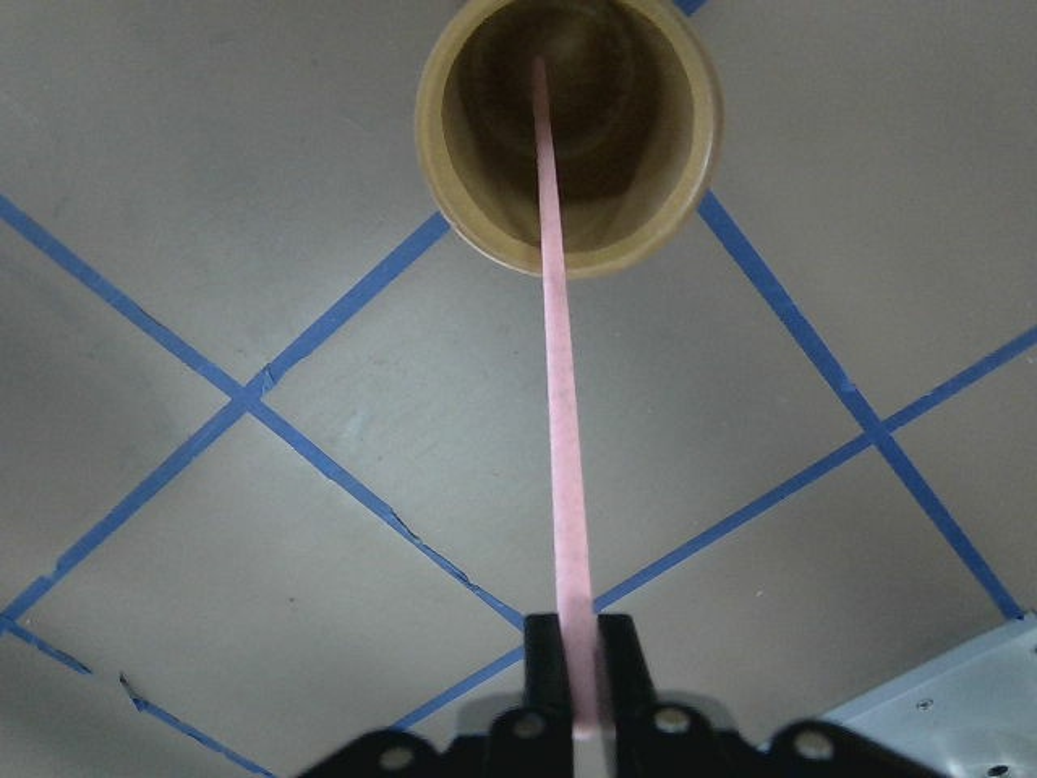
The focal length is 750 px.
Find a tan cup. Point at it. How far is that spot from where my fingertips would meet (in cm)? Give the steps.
Where the fingertips would meet: pixel (577, 660), depth ≈ 16.0 cm
Tan cup: pixel (635, 89), depth ≈ 29.6 cm
Ahead = object depth − fingertip depth = 29.6 − 16.0 = 13.6 cm
Right of the fingertips ≈ 3.3 cm
Down from the fingertips ≈ -17.5 cm
Straight-line distance = √(ahead² + right² + down²) = √(13.6² + 3.3² + (-17.5)²) = 22.4 cm
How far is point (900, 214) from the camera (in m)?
0.34
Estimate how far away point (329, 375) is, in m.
0.38
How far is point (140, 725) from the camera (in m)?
0.52
